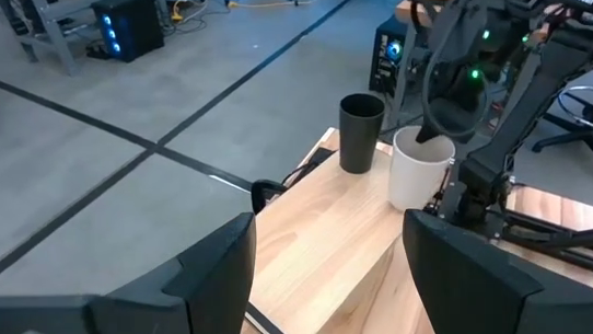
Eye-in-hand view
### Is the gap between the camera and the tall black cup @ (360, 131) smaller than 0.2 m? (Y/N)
N.

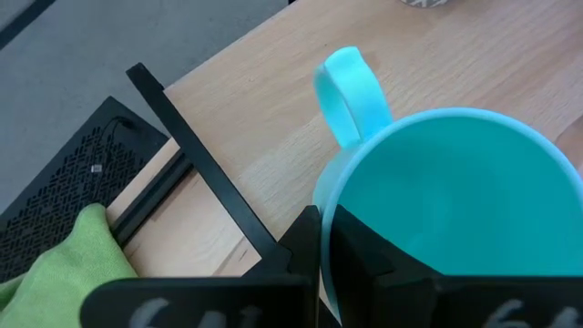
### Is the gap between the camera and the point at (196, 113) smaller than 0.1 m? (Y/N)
N.

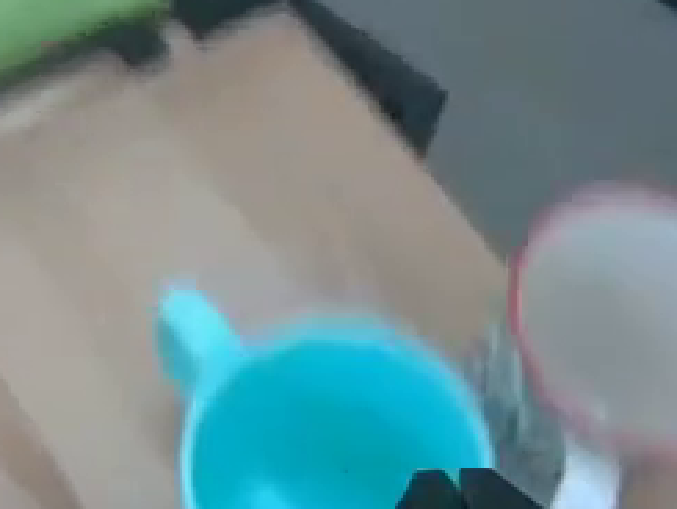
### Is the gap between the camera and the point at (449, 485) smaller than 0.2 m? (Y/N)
Y.

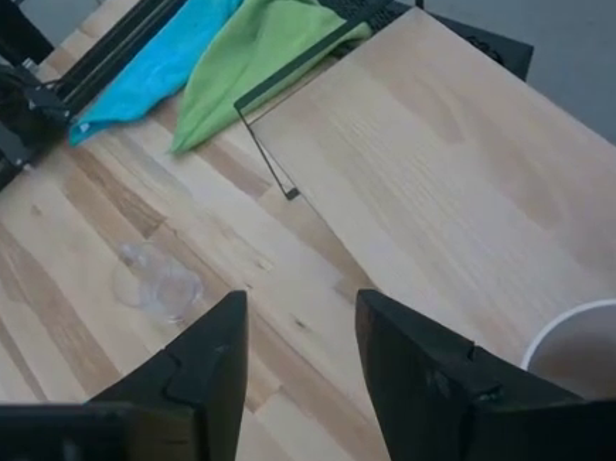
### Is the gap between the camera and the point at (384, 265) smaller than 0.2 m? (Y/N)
N.

